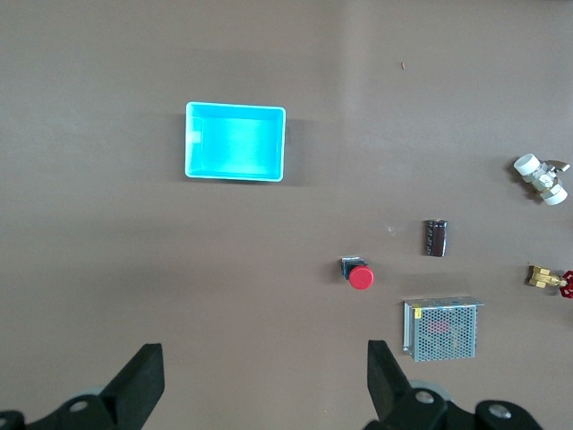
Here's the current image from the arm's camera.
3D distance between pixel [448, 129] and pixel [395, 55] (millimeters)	155
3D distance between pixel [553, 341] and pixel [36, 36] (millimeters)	1043
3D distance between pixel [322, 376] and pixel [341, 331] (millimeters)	93
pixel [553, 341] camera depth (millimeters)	653
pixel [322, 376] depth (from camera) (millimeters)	637
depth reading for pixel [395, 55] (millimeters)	571
